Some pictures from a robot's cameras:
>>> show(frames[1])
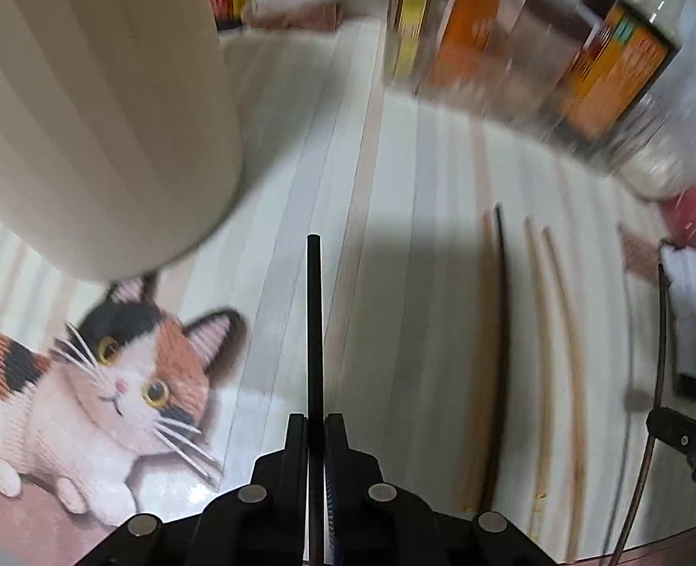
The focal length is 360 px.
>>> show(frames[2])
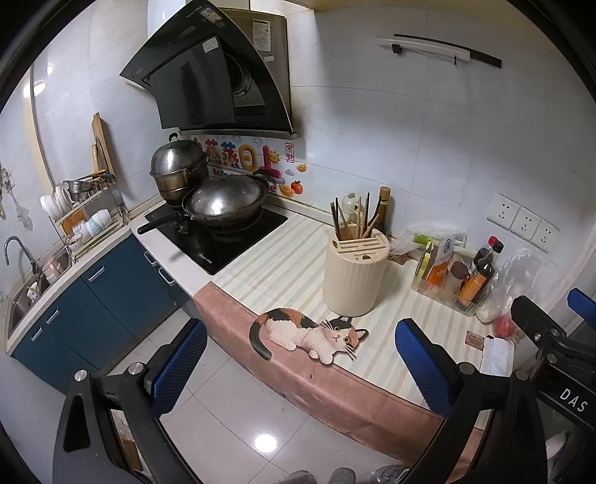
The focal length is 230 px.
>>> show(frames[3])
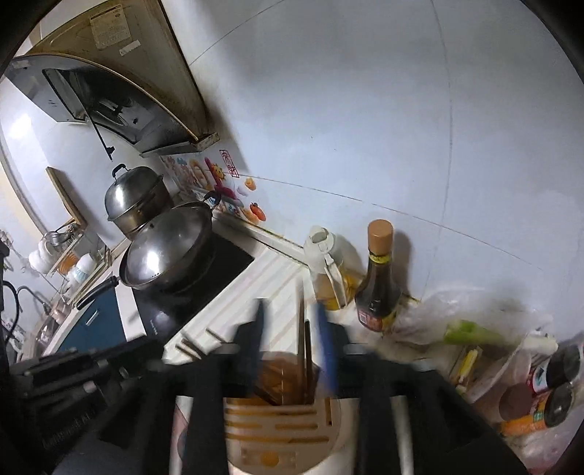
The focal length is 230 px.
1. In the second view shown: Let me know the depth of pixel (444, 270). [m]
around 0.585 m
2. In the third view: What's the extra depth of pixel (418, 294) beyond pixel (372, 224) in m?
around 0.088 m
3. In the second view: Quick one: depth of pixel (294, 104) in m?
around 0.672 m
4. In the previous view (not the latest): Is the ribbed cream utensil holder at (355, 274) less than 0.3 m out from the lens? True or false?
false
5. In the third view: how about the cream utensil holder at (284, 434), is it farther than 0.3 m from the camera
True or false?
false
